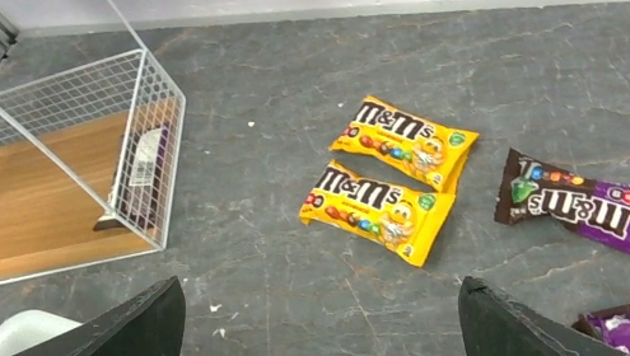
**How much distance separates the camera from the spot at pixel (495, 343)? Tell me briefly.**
Estimated at 0.11 metres.

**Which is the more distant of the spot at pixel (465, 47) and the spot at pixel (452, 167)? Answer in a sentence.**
The spot at pixel (465, 47) is further away.

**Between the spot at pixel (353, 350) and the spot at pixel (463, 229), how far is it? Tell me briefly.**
Straight line: 0.13 metres.

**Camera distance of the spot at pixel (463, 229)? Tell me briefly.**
Looks like 0.44 metres.

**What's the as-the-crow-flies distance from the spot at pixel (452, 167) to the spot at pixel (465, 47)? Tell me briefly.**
Straight line: 0.15 metres.

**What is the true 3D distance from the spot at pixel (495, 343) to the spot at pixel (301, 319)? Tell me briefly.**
Around 0.35 metres.

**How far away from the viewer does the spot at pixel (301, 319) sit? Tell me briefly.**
Somewhere near 0.45 metres.

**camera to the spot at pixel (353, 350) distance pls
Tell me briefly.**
Roughly 0.42 metres.

